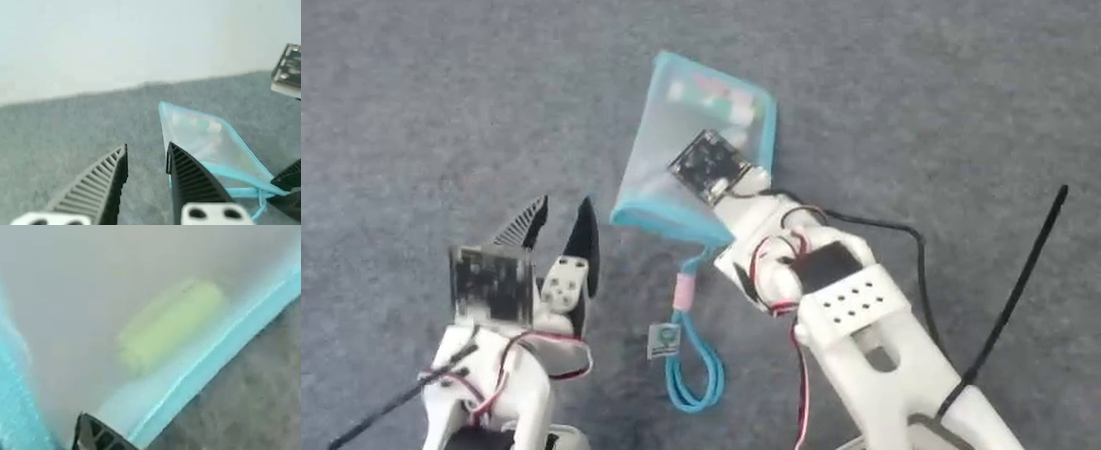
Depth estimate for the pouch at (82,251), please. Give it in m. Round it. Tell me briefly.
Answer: The pouch at (82,251) sits about 0.17 meters away.
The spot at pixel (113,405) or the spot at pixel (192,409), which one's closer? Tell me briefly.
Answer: I'd say the spot at pixel (113,405).
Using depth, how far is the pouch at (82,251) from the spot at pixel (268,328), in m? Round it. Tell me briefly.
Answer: I'd say 0.09 meters.
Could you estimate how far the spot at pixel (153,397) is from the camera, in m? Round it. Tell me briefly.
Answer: Looks like 0.17 meters.
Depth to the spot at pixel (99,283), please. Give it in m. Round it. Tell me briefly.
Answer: Approximately 0.17 meters.
